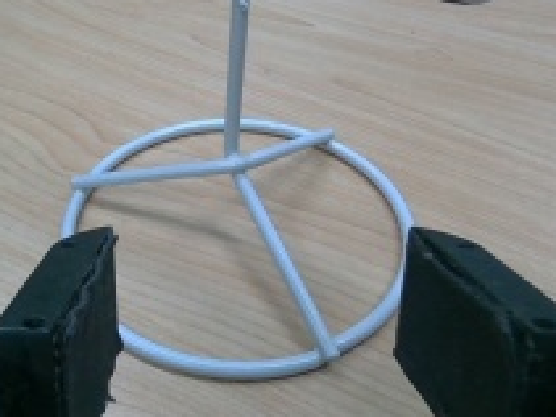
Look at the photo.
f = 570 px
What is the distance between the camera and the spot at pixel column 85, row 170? around 244 mm
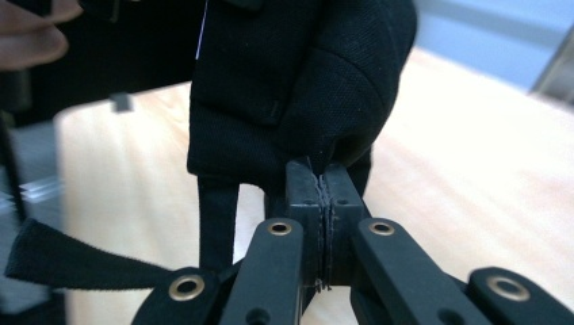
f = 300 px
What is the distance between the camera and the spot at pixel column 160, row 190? around 270 mm
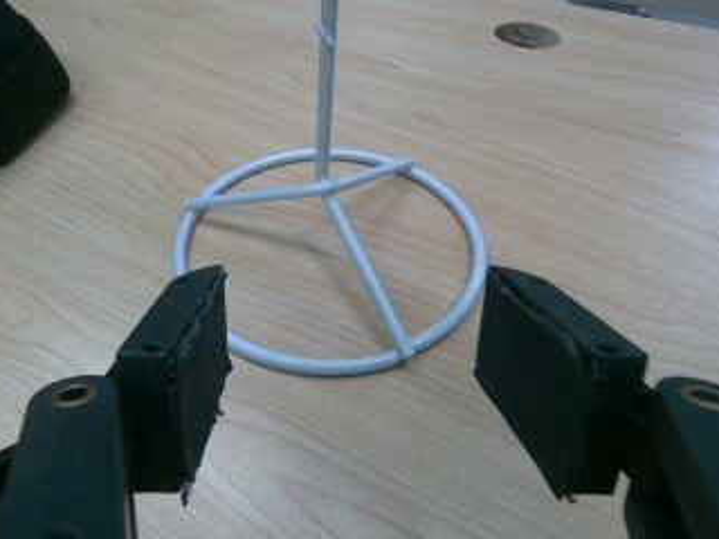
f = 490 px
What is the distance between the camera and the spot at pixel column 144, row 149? around 262 mm
